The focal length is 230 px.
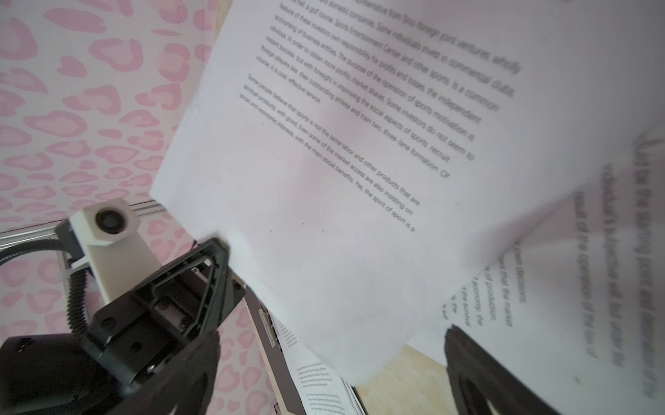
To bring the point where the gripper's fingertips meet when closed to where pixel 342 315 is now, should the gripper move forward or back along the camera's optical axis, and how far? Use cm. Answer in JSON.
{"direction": "forward", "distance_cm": 5.6}

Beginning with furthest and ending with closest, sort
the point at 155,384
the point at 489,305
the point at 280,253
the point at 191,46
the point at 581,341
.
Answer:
the point at 191,46 > the point at 280,253 > the point at 489,305 > the point at 581,341 > the point at 155,384

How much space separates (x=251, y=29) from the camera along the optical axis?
0.511 feet

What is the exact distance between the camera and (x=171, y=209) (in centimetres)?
18.4

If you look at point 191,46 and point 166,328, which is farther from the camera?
point 191,46

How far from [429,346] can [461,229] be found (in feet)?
0.27

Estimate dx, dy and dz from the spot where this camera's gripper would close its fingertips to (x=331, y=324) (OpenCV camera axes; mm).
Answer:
(1, 21, 60)

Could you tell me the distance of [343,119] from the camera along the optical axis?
0.443 feet

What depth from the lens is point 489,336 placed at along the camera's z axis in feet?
0.38

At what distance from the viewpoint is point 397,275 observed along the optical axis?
0.13 meters

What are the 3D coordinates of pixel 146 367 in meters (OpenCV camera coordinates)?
(-0.131, 0.106, 0.165)

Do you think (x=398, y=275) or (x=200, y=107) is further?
(x=200, y=107)

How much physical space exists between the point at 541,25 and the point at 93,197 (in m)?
0.91

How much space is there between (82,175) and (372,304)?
0.74 meters

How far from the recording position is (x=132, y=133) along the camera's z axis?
1.628 feet

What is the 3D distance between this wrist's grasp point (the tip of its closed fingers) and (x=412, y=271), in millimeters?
61

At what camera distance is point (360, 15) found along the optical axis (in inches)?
4.94

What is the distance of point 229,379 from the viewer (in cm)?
75.0

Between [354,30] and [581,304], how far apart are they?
0.15 metres

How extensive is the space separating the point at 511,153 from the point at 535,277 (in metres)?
0.05

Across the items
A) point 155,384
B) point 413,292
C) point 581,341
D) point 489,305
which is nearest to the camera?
point 155,384

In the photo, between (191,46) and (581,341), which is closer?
(581,341)

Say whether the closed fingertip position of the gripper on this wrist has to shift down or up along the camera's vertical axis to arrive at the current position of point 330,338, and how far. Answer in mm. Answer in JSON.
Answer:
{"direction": "down", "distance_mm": 32}

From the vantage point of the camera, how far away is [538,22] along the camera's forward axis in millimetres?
76

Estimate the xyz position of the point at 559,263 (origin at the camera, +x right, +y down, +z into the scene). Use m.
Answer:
(0.086, 0.019, 0.087)

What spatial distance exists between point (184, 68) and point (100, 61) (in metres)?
0.11

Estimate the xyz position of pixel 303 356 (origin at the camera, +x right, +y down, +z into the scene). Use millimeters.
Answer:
(-42, 214, 360)
